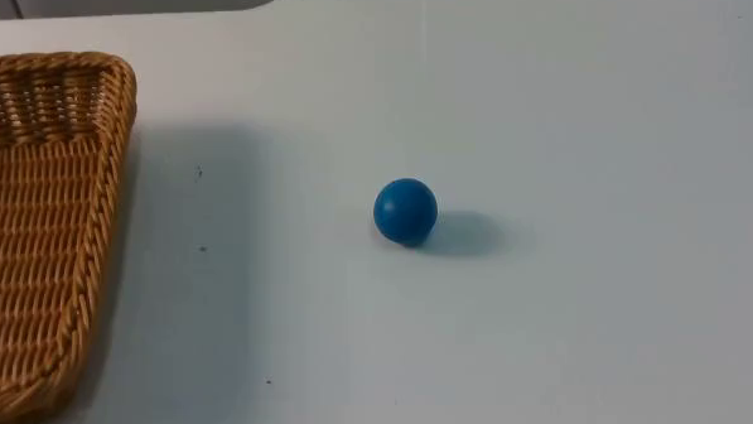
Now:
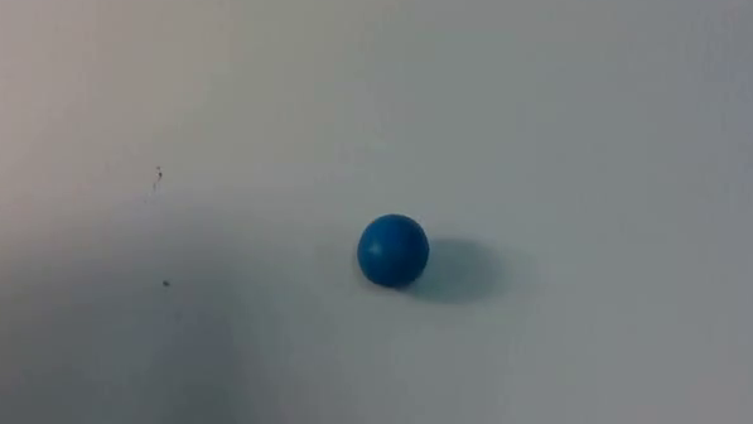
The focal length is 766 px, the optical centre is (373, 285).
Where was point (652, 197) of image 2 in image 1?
[635, 178]
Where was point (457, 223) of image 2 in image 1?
[462, 201]
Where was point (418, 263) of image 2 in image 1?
[428, 218]
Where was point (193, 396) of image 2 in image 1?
[225, 331]
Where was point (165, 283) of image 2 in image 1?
[202, 248]
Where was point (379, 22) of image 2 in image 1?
[388, 68]
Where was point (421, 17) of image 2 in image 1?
[424, 64]
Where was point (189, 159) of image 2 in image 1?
[226, 161]
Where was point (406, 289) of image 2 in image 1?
[418, 249]
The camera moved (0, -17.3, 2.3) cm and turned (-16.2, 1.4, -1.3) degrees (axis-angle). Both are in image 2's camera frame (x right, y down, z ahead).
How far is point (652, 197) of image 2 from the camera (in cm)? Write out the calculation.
In image 1: (635, 178)
Lens distortion: small
Without the rotation = (635, 178) rotated by (16.2, -1.4, 1.3) degrees = (640, -50)
Parallax in y = -50 − 197 = -247 px
Pixels from centre = -50 − 285 = -335 px
Depth = (focal length × move down − pixels from centre × move ahead) ÷ parallax = (766 × (-17.3) − (-335) × 2.3) ÷ (-247) = (-13251.8 − (-770.5)) ÷ (-247) = -12481.3 ÷ (-247) = 50.5 cm
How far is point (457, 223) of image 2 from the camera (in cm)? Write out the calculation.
In image 1: (462, 201)
Lens distortion: small
Without the rotation = (462, 201) rotated by (16.2, -1.4, 1.3) degrees = (454, -29)
Parallax in y = -29 − 223 = -252 px
Pixels from centre = -29 − 285 = -314 px
Depth = (focal length × move down − pixels from centre × move ahead) ÷ parallax = (766 × (-17.3) − (-314) × 2.3) ÷ (-252) = (-13251.8 − (-722.2)) ÷ (-252) = -12529.6 ÷ (-252) = 49.7 cm
